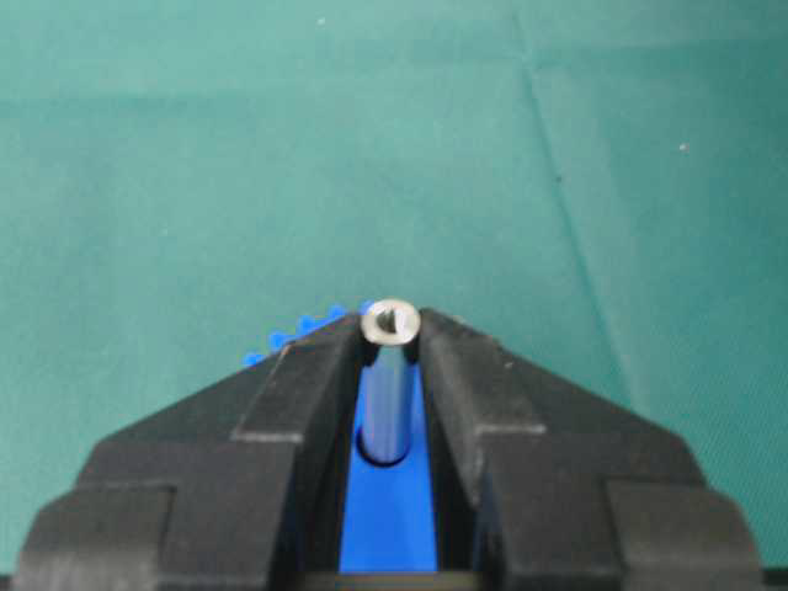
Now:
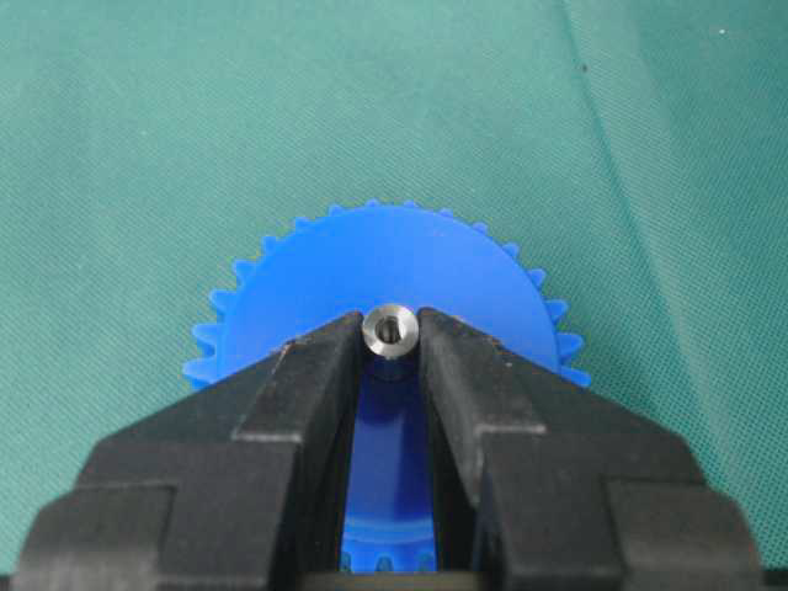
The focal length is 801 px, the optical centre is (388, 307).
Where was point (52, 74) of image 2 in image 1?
[84, 177]
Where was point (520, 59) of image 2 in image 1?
[502, 171]
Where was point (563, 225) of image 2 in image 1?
[538, 322]
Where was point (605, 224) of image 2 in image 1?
[575, 322]
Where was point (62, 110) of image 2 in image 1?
[92, 210]
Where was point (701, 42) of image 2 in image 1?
[663, 157]
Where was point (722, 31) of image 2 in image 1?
[682, 146]
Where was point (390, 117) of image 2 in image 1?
[386, 221]
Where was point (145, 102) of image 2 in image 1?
[167, 205]
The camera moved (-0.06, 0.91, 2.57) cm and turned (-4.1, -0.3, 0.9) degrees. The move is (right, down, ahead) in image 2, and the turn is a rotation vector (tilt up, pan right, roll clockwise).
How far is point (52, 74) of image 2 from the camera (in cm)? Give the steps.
In image 1: (84, 177)
Lens distortion: small
Corrected for the turn = (84, 177) rotated by (4.1, 0.3, -0.9) degrees = (82, 123)
Parallax in y = 123 − 74 = 49 px
Pixels from centre = 123 − 307 = -184 px
Depth = (focal length × move down − pixels from centre × move ahead) / parallax = (801 × 0.91 − (-184) × 2.57) / 49 = (728.91 − (-472.88)) / 49 = 1201.79 / 49 = 24.5 cm
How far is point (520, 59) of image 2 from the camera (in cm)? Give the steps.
In image 1: (502, 171)
Lens distortion: small
Corrected for the turn = (502, 171) rotated by (4.1, 0.3, -0.9) degrees = (505, 109)
Parallax in y = 109 − 59 = 50 px
Pixels from centre = 109 − 307 = -198 px
Depth = (focal length × move down − pixels from centre × move ahead) / parallax = (801 × 0.91 − (-198) × 2.57) / 50 = (728.91 − (-508.86)) / 50 = 1237.77 / 50 = 24.8 cm
